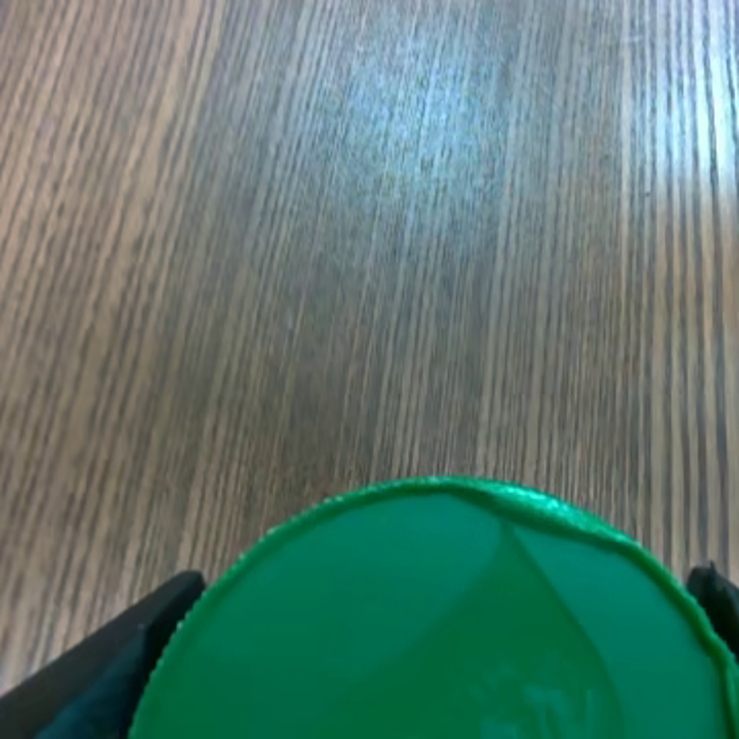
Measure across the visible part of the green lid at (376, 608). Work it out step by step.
True size ≈ 5.3 cm
Endpoints: (193, 608), (698, 608)
Size in pixels = 698 − 193 = 505 px
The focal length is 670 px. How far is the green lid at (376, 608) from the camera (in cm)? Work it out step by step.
Depth = focal length × true size / size in pixels = 670 × 5.3 / 505 = 7.0 cm
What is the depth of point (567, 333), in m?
0.18
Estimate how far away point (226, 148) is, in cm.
17.2
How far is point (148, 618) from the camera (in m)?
0.08
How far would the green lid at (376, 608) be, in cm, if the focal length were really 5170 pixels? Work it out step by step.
Depth = focal length × true size / size in pixels = 5170 × 5.3 / 505 = 54.3 cm
